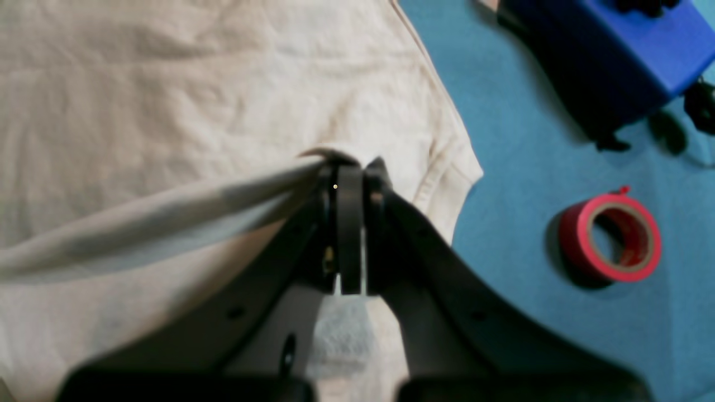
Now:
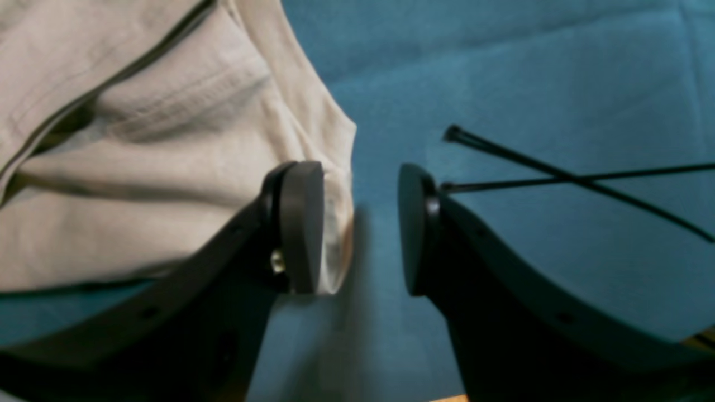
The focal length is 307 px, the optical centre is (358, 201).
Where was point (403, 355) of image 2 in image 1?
out of view
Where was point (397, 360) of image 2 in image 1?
out of view
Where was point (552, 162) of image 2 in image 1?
out of view
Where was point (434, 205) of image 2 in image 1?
on the gripper
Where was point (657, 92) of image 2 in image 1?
out of view
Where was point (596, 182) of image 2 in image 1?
out of view
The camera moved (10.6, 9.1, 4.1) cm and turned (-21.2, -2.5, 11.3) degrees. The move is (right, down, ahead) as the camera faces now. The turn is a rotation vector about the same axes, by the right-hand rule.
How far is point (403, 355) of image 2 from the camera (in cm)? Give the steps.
In image 1: out of view, so can't triangulate
Estimated depth ≈ 15.2 cm
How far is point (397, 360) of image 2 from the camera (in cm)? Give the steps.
In image 1: out of view, so can't triangulate
Estimated depth ≈ 15.2 cm
